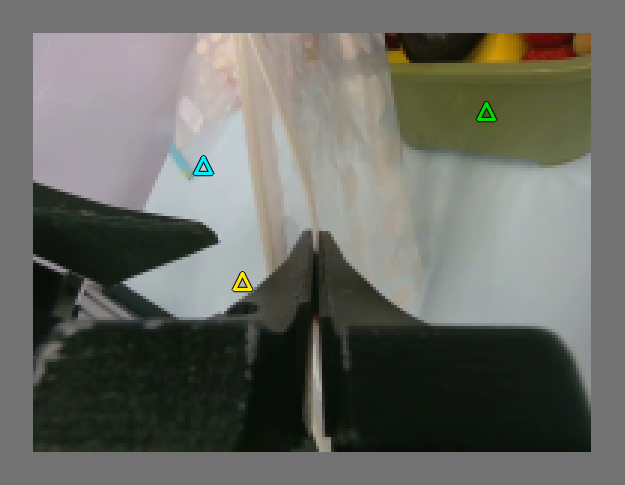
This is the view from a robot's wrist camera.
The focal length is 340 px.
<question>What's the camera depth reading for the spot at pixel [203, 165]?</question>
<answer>It's 0.710 meters away.</answer>
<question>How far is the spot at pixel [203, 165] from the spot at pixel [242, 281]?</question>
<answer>About 0.310 meters.</answer>
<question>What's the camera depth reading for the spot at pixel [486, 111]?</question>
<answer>The spot at pixel [486, 111] sits about 0.302 meters away.</answer>
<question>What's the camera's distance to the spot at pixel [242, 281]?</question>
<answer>It's roughly 0.530 meters from the lens.</answer>
